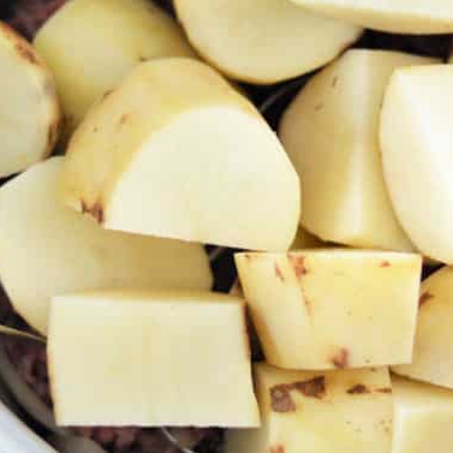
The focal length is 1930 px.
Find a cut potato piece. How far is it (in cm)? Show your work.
Pixel: (183, 162)
Endpoints: (79, 127), (299, 201)
Apparent size = sqrt((299 - 79)^2 + (201 - 127)^2) = 232 px
Physical size: about 5.9 cm
Depth = focal length * physical size / apparent size = 1930 * 5.9 / 232 = 49.1 cm
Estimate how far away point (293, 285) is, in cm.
48.1
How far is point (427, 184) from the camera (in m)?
0.49
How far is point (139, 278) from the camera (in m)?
0.51
